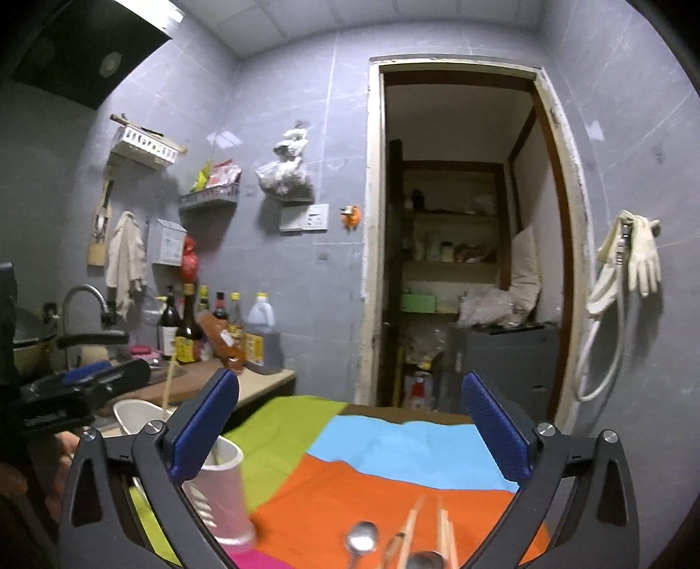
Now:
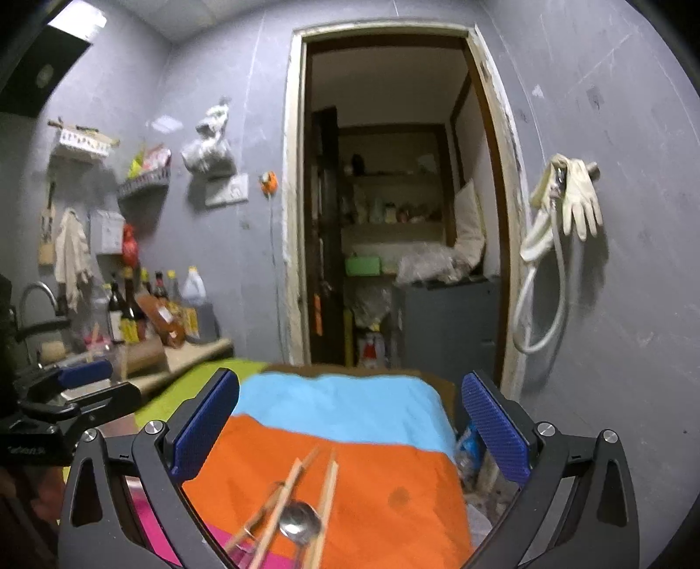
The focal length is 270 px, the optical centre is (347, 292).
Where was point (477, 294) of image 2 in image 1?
[534, 341]
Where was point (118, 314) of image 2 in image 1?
[172, 329]
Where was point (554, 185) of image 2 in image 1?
[621, 241]
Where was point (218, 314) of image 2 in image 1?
[285, 344]
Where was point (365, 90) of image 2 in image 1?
[428, 125]
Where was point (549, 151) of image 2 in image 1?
[613, 203]
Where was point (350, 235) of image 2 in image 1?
[407, 271]
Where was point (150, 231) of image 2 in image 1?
[213, 248]
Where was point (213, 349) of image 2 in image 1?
[278, 380]
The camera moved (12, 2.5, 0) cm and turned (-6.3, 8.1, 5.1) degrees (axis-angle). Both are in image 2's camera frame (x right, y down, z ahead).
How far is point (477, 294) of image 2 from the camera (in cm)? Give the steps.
Same point in image 1: (534, 341)
Lens distortion: too large to triangulate
Depth by eye ~ 109.7 cm
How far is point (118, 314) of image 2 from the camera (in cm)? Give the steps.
Same point in image 1: (172, 329)
Lens distortion: too large to triangulate
Depth by eye ~ 69.3 cm
